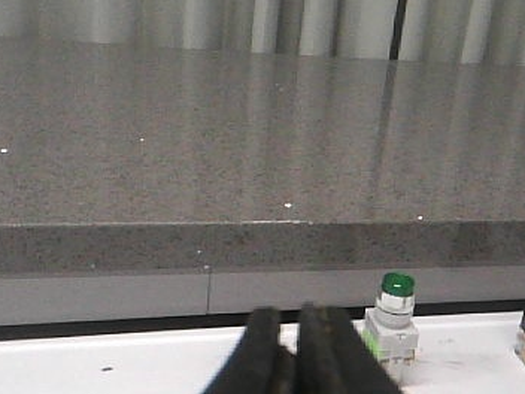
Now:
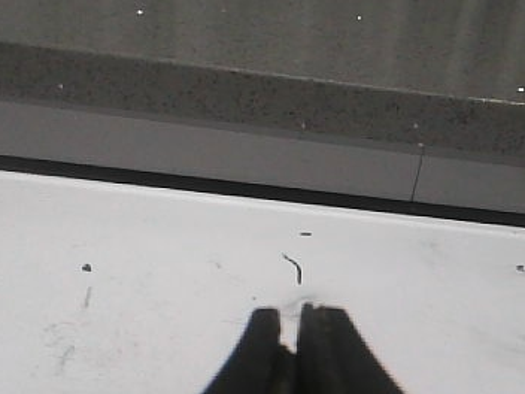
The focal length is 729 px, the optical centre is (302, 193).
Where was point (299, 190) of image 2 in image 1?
[98, 322]
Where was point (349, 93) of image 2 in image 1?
[133, 231]
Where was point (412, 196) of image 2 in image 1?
[207, 309]
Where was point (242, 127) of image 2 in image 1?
[32, 275]
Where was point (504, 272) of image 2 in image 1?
hidden
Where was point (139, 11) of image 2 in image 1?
out of view
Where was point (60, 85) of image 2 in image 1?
out of view
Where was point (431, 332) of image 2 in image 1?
out of view
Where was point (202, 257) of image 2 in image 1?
out of view
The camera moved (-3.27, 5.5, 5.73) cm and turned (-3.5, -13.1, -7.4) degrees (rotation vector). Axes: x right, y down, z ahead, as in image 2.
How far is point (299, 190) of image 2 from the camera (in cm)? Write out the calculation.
Same point in image 1: (98, 322)
Lens distortion: small
With the camera's turn undone = (98, 322) rotated by (3.5, 13.1, 7.4) degrees = (259, 257)
Parallax in y = 257 − 190 = 67 px
Pixels from centre = 257 − 193 = 64 px
Depth = (focal length × move down − pixels from centre × move ahead) / parallax = (729 × 5.5 − 64 × 5.73) / 67 = (4009.5 − 366.72) / 67 = 3642.78 / 67 = 54.4 cm
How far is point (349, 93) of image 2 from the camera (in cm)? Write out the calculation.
Same point in image 1: (133, 231)
Lens distortion: small
With the camera's turn undone = (133, 231) rotated by (3.5, 13.1, 7.4) degrees = (302, 175)
Parallax in y = 175 − 93 = 82 px
Pixels from centre = 175 − 193 = -18 px
Depth = (focal length × move down − pixels from centre × move ahead) / parallax = (729 × 5.5 − (-18) × 5.73) / 82 = (4009.5 − (-103.14)) / 82 = 4112.64 / 82 = 50.2 cm
